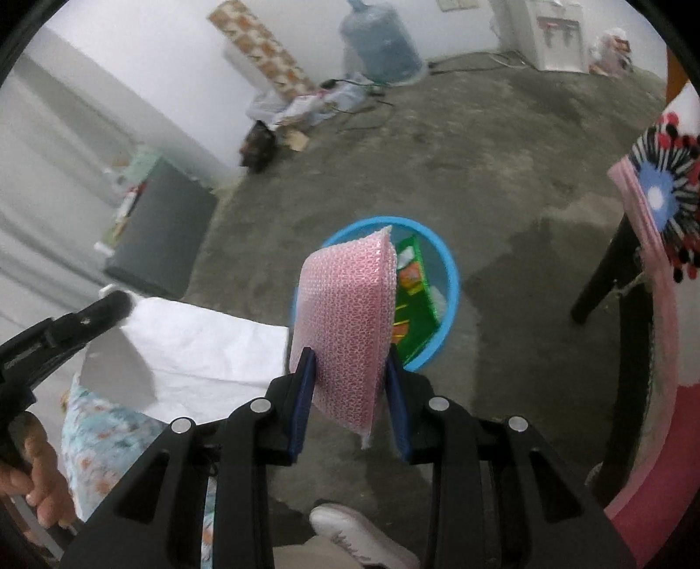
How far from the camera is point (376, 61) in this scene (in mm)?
849

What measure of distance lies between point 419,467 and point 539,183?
0.68 metres

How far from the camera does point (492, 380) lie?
16.53 inches

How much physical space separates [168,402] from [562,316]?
1.883ft

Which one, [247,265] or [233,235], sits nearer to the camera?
[247,265]

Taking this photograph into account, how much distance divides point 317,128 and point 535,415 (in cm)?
126.4

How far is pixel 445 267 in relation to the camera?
1.088ft

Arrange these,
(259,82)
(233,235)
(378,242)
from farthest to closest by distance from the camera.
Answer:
(259,82) → (233,235) → (378,242)

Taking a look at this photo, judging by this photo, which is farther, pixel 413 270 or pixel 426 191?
pixel 426 191

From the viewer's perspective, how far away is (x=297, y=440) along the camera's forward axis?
0.07 meters

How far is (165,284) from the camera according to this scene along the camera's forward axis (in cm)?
101.6

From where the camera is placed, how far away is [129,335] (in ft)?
0.46

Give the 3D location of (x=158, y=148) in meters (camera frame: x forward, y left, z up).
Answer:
(0.960, 0.937, 0.692)

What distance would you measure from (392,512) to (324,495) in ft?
0.53

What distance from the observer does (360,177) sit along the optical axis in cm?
78.1

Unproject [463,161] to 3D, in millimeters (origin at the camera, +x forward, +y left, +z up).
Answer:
(619, -311, 339)

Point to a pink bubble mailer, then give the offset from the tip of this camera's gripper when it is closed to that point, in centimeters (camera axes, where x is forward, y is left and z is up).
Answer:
(346, 315), offset (-2.7, 0.2, 2.6)

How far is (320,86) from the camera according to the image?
1.02 meters
